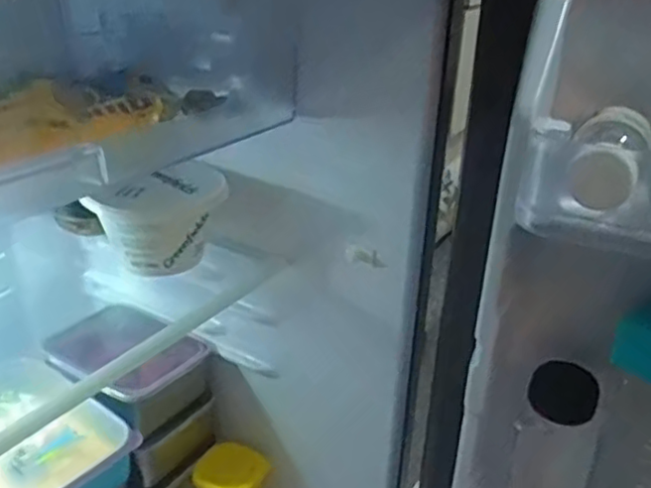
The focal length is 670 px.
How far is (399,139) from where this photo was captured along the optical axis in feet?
1.526

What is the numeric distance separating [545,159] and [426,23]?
0.141 m

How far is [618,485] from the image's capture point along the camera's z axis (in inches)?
17.35

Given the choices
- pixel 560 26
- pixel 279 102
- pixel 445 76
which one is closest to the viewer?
pixel 560 26

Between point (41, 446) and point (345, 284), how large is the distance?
280 millimetres

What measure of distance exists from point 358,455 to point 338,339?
0.129m

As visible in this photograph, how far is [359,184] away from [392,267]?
0.218 ft

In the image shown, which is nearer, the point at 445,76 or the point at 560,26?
the point at 560,26

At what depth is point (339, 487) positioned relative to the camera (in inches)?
25.38

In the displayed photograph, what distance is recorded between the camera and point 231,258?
0.583m

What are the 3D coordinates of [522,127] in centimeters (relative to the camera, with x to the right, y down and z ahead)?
(9.9, -5.9, 33.9)

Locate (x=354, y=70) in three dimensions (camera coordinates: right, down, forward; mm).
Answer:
(20, -119, 463)

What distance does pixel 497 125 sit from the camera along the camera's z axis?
1.197ft

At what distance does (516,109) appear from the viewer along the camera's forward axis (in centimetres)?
34.3

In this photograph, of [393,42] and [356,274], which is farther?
[356,274]

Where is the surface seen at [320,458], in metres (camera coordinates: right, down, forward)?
(-0.005, 0.205, 0.642)

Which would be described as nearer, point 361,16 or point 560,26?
point 560,26

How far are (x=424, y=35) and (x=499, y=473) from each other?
295mm

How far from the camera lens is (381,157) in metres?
0.477

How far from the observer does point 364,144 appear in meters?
0.480

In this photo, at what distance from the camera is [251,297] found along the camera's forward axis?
590mm

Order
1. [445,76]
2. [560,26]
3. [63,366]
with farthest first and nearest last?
1. [63,366]
2. [445,76]
3. [560,26]

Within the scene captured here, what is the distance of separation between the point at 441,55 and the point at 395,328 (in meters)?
0.209
